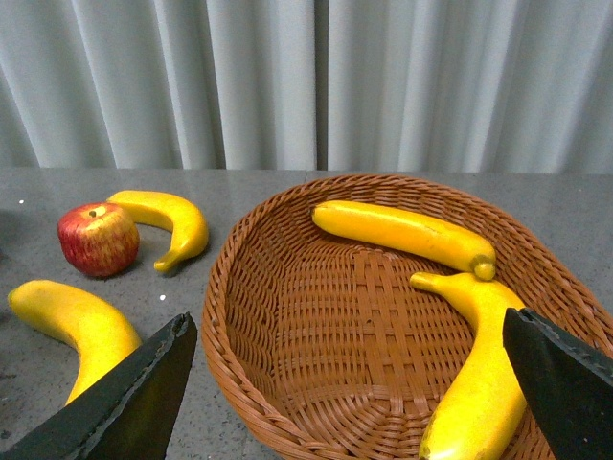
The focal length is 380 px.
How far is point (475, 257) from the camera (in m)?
0.324
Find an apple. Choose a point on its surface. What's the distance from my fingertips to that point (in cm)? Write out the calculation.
Where the fingertips would meet: at (336, 320), depth ~ 10.0 cm
Apple: at (99, 237), depth ~ 36.1 cm
Forward = object depth - fingertip depth = 36.1 - 10.0 = 26.1 cm
Right of the fingertips ~ -20.6 cm
Down from the fingertips ~ -2.0 cm
Total distance = sqrt(forward**2 + right**2 + down**2) = sqrt(26.1**2 + (-20.6)**2 + (-2.0)**2) = 33.3 cm
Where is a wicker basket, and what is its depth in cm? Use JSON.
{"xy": [335, 359], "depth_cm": 27.8}
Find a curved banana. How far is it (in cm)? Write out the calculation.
Location: (447, 243)
Opposite edges: (317, 205), (494, 259)
Size in the image = sqrt((494 - 317)**2 + (259 - 205)**2) = 185 px
Real size ~ 17.5 cm
Distance from the camera = focal length * real size / size in the image = 380 * 17.5 / 185 = 35.9 cm
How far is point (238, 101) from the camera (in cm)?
60.8
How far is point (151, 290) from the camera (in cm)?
36.8
